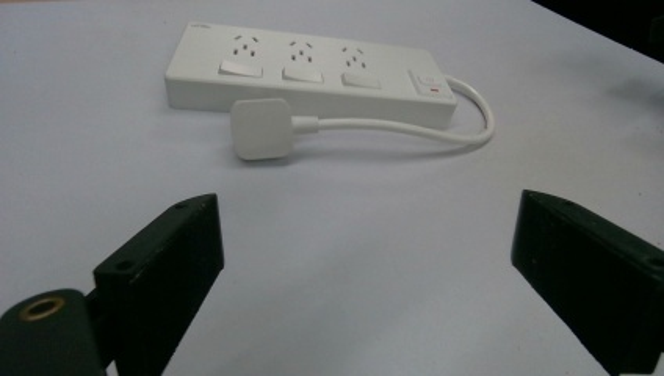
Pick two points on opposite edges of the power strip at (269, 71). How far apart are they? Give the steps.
Actual size ≈ 20.8 cm
Opposite edges: (172, 64), (448, 85)
Size in pixels = √((448 − 172)² + (85 − 64)²) = 277 px
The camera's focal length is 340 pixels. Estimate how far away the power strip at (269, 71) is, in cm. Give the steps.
Depth = focal length × actual size / size in pixels = 340 × 20.8 / 277 = 25.5 cm
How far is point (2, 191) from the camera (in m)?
0.175
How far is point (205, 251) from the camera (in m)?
0.089
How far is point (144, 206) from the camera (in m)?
0.183
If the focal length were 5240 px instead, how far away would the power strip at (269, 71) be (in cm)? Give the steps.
Depth = focal length × actual size / size in pixels = 5240 × 20.8 / 277 = 393.5 cm
